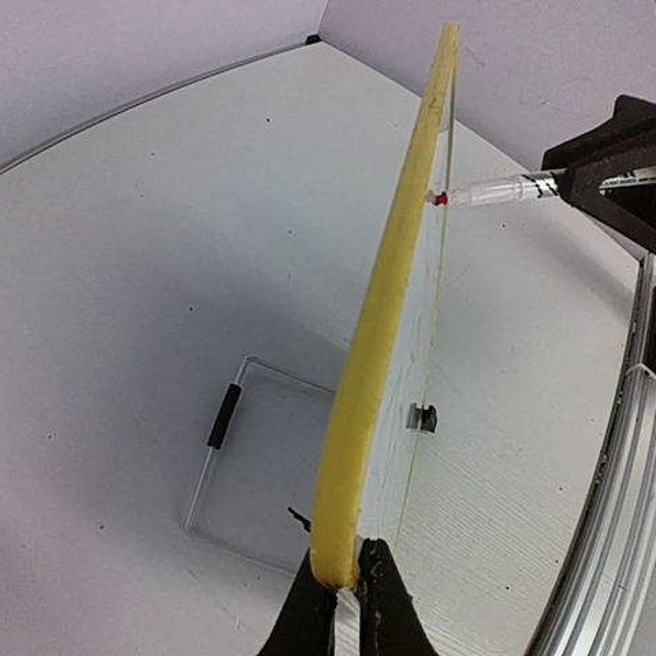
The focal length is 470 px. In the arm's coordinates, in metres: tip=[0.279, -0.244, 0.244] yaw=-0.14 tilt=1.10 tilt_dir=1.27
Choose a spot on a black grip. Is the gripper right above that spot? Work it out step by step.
Black grip: pixel (228, 406)
Spot straight below the gripper: (250, 590)
Error right in the image ~ -0.029 m
Error up in the image ~ 0.139 m
Image right, in the arm's axes = (cos(yaw), sin(yaw)) = (cos(-0.14), sin(-0.14)) = (0.990, -0.140)
Image up, in the arm's axes = (-sin(yaw), cos(yaw)) = (0.140, 0.990)
Move = error right * image right + error up * image up = -0.029 * (0.990, -0.140) + 0.139 * (0.140, 0.990) = (-0.009, 0.142) m
Goal = tip + move = (0.279, -0.244) + (-0.009, 0.142) = (0.270, -0.102) m
Length of the move = sqrt((-0.009)**2 + 0.142**2) = 0.142 m
Lined up (within 0.02 m)? 0.142 >= 0.02, so no
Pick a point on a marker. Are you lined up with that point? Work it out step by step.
Marker: pixel (541, 183)
Spot straight below the gripper: (250, 590)
Error right in the image ~ 0.064 m
Error up in the image ~ 0.119 m
Image right, in the arm's axes = (cos(yaw), sin(yaw)) = (cos(-0.14), sin(-0.14)) = (0.990, -0.140)
Image up, in the arm's axes = (-sin(yaw), cos(yaw)) = (0.140, 0.990)
Move = error right * image right + error up * image up = 0.064 * (0.990, -0.140) + 0.119 * (0.140, 0.990) = (0.080, 0.109) m
Goal = tip + move = (0.279, -0.244) + (0.080, 0.109) = (0.359, -0.135) m
Length of the move = sqrt(0.080**2 + 0.109**2) = 0.135 m
Lined up (within 0.02 m)? 0.135 >= 0.02, so no
